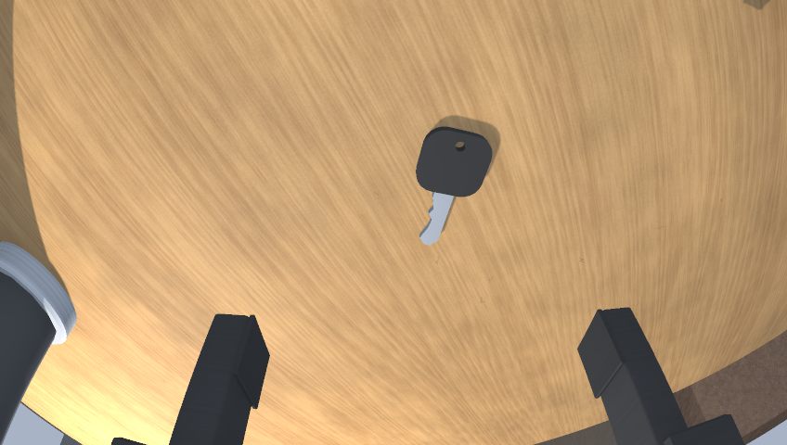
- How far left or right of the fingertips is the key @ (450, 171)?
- Right: 1.2cm.
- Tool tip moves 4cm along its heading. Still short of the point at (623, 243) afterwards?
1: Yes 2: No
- 1: Yes
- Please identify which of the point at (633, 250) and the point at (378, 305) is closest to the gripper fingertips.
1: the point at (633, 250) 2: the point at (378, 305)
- 2: the point at (378, 305)
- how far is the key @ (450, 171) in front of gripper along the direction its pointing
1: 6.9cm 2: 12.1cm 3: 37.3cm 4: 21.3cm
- 1: 6.9cm
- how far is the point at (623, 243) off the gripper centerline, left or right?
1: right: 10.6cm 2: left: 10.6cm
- 1: right: 10.6cm
